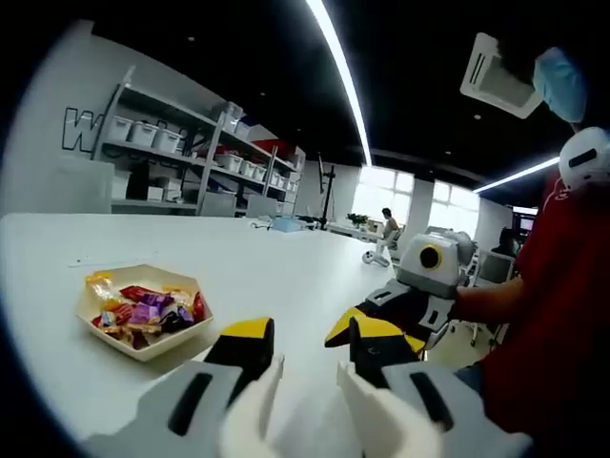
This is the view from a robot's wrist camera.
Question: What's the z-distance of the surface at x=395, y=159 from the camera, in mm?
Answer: 4955

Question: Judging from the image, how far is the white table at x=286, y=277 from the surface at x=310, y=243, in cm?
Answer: 60.4

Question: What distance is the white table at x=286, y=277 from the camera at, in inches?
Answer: 20.1

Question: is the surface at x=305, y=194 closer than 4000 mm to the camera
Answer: No

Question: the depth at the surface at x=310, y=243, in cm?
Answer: 110.9

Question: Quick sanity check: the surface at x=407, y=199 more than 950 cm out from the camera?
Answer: No

